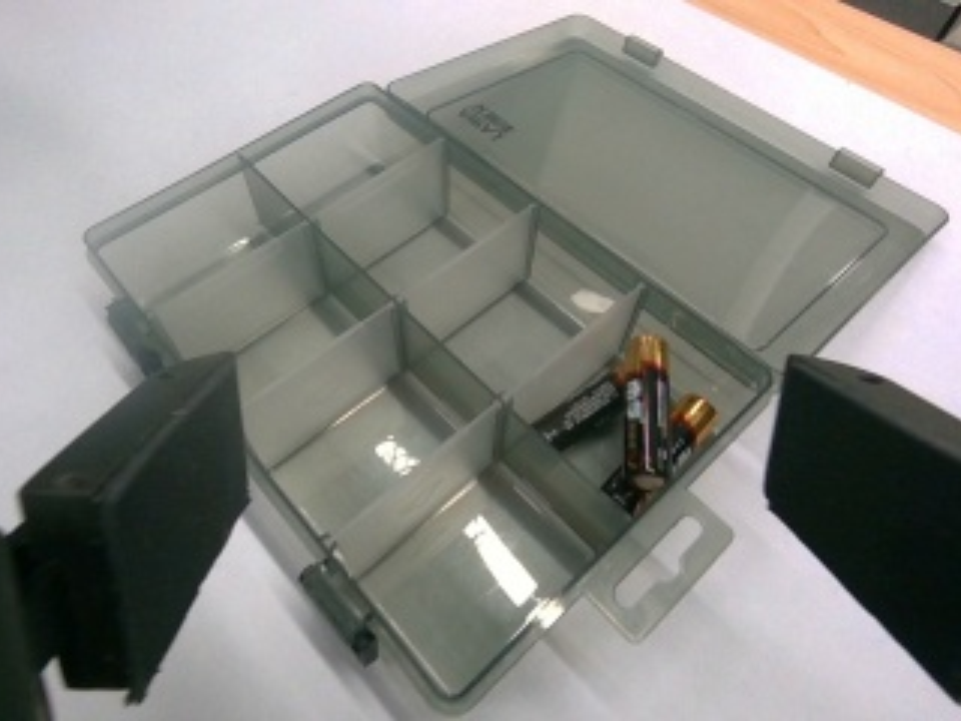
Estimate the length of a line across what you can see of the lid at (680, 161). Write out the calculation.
True size ≈ 20.6 cm
Opposite edges: (509, 39), (869, 295)
Apparent size = √((869 − 509)² + (295 − 39)²) = 442 px
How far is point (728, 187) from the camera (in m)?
0.285
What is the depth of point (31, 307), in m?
0.264
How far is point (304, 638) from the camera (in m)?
0.195
